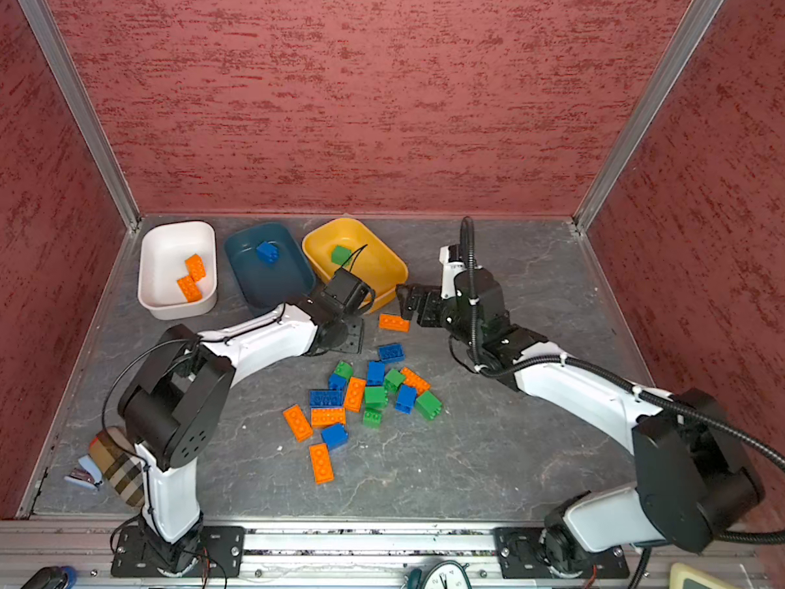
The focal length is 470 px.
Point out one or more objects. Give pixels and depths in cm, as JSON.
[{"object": "green lego", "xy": [428, 402], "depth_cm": 89.9}, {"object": "blue lego", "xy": [388, 353], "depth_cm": 97.5}, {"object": "orange lego", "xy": [422, 386], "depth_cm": 93.5}, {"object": "blue lego", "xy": [336, 436], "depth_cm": 87.8}, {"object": "orange lego long front", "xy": [320, 460], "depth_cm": 84.5}, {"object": "orange lego upright", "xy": [356, 385], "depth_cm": 94.2}]
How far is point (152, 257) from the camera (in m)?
1.13
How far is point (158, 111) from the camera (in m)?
1.03
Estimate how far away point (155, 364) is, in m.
0.51
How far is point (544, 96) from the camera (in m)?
0.99
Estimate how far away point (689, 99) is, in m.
0.90
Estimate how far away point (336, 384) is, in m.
0.92
